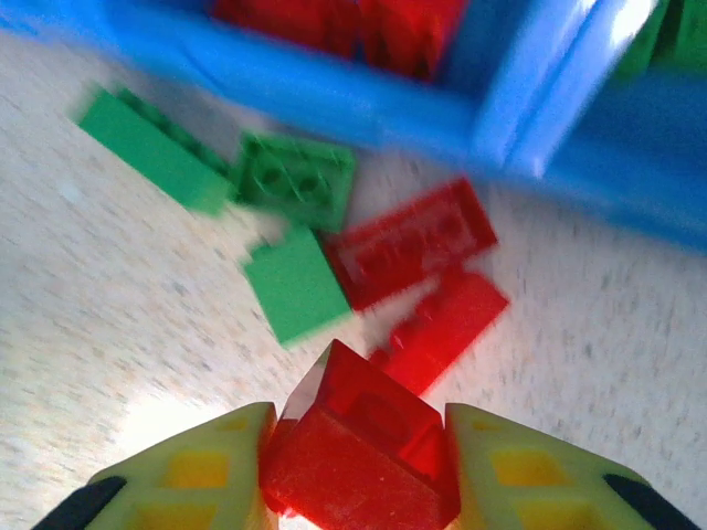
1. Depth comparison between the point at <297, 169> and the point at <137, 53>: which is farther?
the point at <297, 169>
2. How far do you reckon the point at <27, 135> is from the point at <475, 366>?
24.2 centimetres
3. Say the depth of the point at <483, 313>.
16.3 centimetres
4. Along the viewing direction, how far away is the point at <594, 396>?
19.0 centimetres
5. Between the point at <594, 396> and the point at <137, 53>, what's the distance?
23.0 centimetres
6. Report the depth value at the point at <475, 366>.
19.4 centimetres
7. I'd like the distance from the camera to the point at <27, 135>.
21.0 centimetres
